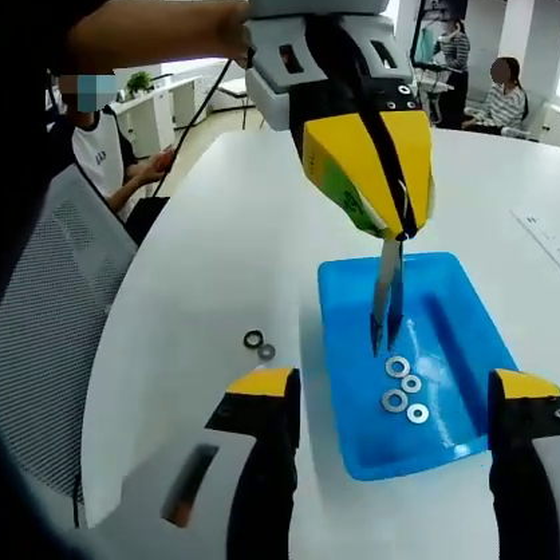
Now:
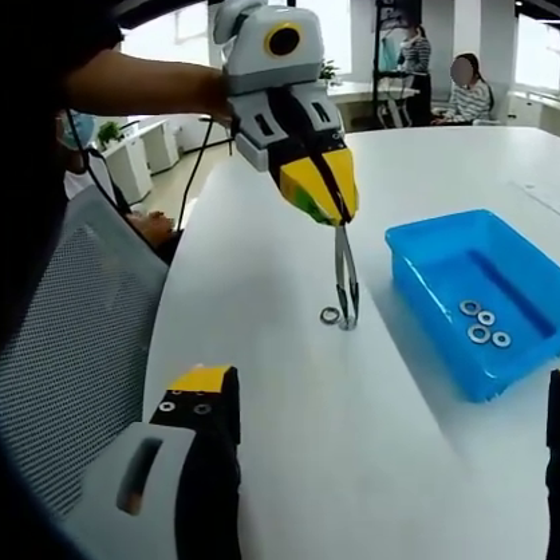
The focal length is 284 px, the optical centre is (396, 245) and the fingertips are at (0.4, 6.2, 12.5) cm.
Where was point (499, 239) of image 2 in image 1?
[456, 291]
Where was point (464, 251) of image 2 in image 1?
[419, 295]
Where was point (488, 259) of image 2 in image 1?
[443, 310]
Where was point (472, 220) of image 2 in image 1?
[432, 263]
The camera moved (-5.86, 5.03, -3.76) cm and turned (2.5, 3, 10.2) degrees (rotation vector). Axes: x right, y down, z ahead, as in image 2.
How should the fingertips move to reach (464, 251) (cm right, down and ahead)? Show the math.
Same point in image 1: (419, 295)
Lens distortion: small
Corrected for the turn = (419, 295) rotated by (-2.5, -3, -10.2) degrees = (414, 304)
Disparity in y = 304 - 251 = 53 px
Pixels from centre = 304 - 245 = 59 px
Depth = (focal length * move down - pixels from centre * move ahead) / disparity = (284 * 5.03 - 59 * (-3.76)) / 53 = (1428.52 - (-221.84)) / 53 = 1650.36 / 53 = 31.1 cm
Right of the camera = (x - centre x) * depth / focal length = (464 - 396) * 31.1 / 284 = 7.4 cm
Down from the camera = (y - centre y) * depth / focal length = (251 - 245) * 31.1 / 284 = 0.7 cm
Offset = (right, down, depth) - fingertips = (7.4, 0.7, 31.1) - (0.4, 6.2, 12.5) = (7.0, -5.5, 18.6) cm
Would the fingertips close on that exact spot? no
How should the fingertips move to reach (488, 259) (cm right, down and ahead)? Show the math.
Same point in image 1: (443, 310)
Lens distortion: small
Corrected for the turn = (443, 310) rotated by (-2.5, -3, -10.2) degrees = (440, 314)
Disparity in y = 314 - 259 = 55 px
Pixels from centre = 314 - 245 = 69 px
Depth = (focal length * move down - pixels from centre * move ahead) / disparity = (284 * 5.03 - 69 * (-3.76)) / 55 = (1428.52 - (-259.44)) / 55 = 1687.96 / 55 = 30.7 cm
Right of the camera ~ 10.3 cm
Down from the camera ~ 1.5 cm
Offset = (right, down, depth) - fingertips = (10.3, 1.5, 30.7) - (0.4, 6.2, 12.5) = (9.9, -4.7, 18.2) cm
Would the fingertips close on that exact spot? no
